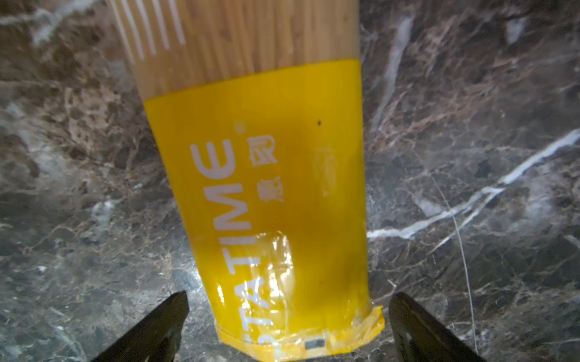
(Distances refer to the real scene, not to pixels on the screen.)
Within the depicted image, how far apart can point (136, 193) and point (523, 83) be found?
184 millimetres

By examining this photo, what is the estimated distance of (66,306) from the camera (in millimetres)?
123

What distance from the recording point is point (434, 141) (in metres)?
0.097

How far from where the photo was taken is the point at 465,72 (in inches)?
3.44

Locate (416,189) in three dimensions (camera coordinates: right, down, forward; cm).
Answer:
(6.6, 0.1, 10.5)

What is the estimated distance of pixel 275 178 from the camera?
69 millimetres

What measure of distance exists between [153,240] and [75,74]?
0.077 meters

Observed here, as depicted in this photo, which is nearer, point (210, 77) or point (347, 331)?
point (210, 77)

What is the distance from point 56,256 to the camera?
0.111m

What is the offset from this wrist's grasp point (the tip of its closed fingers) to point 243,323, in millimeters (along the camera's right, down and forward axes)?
(-20, 9, 1)

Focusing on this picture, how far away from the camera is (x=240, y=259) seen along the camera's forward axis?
8.4 centimetres

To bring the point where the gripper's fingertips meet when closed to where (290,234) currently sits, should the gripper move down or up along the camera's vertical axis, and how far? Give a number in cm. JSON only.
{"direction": "up", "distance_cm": 3.4}

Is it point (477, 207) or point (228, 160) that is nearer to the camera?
point (228, 160)

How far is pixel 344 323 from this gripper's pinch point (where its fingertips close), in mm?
29

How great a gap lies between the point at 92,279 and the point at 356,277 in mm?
146

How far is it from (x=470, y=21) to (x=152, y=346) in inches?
6.59

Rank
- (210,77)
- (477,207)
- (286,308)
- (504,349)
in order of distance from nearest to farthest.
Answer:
(210,77)
(286,308)
(477,207)
(504,349)

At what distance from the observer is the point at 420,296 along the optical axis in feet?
0.425

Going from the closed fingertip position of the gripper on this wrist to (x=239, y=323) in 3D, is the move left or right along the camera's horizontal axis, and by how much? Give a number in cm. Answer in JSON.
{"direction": "left", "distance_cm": 2.2}

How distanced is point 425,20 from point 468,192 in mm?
80

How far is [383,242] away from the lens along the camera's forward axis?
0.115 metres

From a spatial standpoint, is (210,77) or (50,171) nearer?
(210,77)

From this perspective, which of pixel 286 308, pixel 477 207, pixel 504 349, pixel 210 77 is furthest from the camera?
pixel 504 349

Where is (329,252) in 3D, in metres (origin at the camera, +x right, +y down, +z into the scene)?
(0.017, 0.025, 0.082)

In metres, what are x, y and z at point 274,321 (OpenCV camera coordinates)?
(-0.006, 0.056, 0.091)

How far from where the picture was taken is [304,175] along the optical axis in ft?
0.227

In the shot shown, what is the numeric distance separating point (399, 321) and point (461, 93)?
0.096 m
